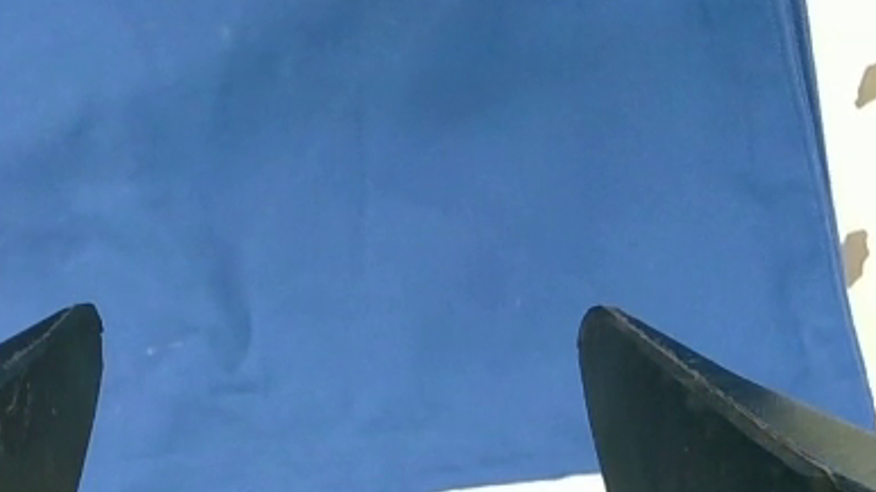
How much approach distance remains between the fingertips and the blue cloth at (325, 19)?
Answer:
Approximately 4.3in
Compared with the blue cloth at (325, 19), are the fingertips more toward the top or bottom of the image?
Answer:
Bottom
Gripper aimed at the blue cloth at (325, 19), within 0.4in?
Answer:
Nope
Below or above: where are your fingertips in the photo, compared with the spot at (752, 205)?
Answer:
Below
